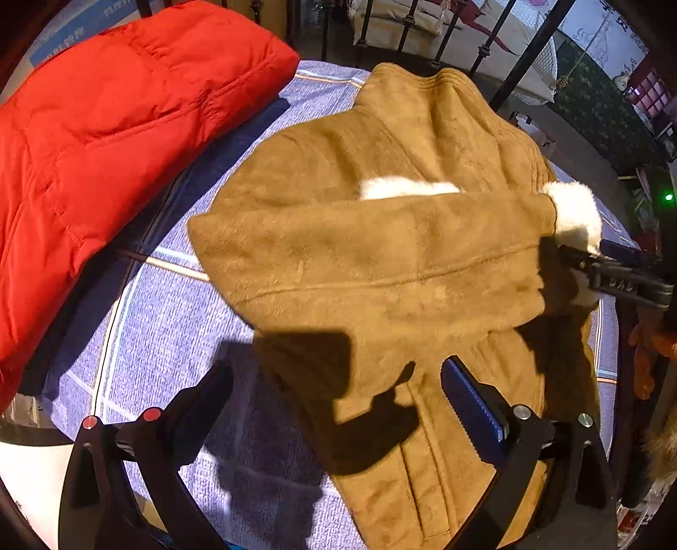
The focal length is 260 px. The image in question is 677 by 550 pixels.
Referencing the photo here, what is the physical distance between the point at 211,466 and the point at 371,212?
244 mm

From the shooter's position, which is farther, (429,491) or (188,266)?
(188,266)

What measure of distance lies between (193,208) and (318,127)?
149 millimetres

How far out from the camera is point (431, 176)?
227 millimetres

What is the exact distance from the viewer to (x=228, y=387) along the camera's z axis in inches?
3.86

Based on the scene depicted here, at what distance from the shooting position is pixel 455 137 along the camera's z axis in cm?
21.9

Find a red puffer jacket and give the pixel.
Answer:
[105, 139]

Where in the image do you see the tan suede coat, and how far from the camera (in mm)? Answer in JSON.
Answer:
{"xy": [381, 262], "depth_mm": 171}

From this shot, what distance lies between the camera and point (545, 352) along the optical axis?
0.674ft

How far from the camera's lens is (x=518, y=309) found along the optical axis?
183 mm

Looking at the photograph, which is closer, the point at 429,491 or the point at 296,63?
the point at 429,491

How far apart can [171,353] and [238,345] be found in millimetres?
65

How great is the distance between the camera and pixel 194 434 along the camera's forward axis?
0.07 meters

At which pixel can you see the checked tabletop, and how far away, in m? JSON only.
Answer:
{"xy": [177, 321], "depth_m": 0.197}

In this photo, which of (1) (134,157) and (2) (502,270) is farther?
(2) (502,270)

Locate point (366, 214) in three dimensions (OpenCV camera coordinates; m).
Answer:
(0.019, -0.047, 0.169)

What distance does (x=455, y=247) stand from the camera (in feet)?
0.58

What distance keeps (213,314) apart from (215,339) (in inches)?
0.87

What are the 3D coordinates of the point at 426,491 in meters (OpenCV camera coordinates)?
(0.069, 0.160, 0.145)

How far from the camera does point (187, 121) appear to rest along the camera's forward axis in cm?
14.9
